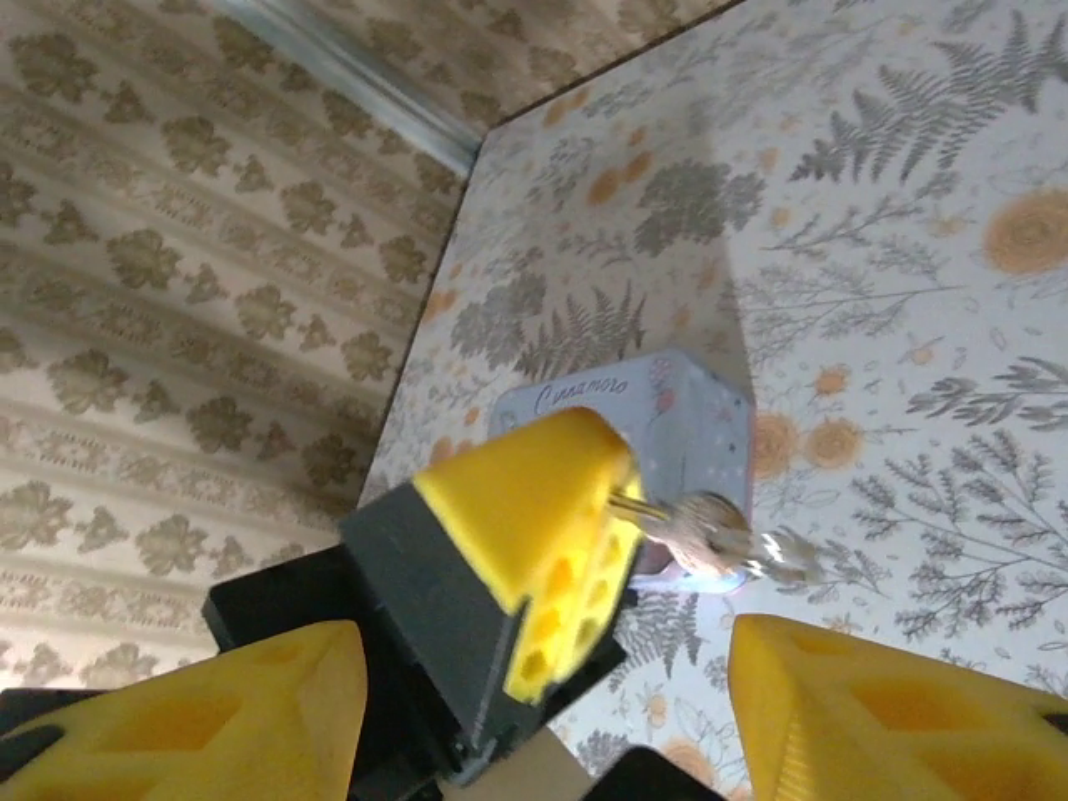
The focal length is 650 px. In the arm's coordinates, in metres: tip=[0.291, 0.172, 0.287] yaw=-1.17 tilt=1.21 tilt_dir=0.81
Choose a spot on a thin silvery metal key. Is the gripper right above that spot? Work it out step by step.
Thin silvery metal key: at (710, 538)
Spot straight below the gripper: (1058, 756)
Gap right in the image ≈ 0.006 m (measured in the arm's xy plane; from this camera angle, the point appears left of the landing spot)
Gap up in the image ≈ 0.025 m
Image right, in the arm's axes = (cos(yaw), sin(yaw)) = (cos(-1.17), sin(-1.17)) = (0.390, -0.921)
Image up, in the arm's axes = (-sin(yaw), cos(yaw)) = (0.921, 0.390)
Move = gap right × image right + gap up × image up = 0.006 × (0.390, -0.921) + 0.025 × (0.921, 0.390) = (0.025, 0.004) m
New position = tip + move = (0.291, 0.172) + (0.025, 0.004) = (0.316, 0.176) m
Distance to move = √(0.025² + 0.004²) = 0.025 m
Lined up (within 0.02 m)? 0.025 ≥ 0.02, so no
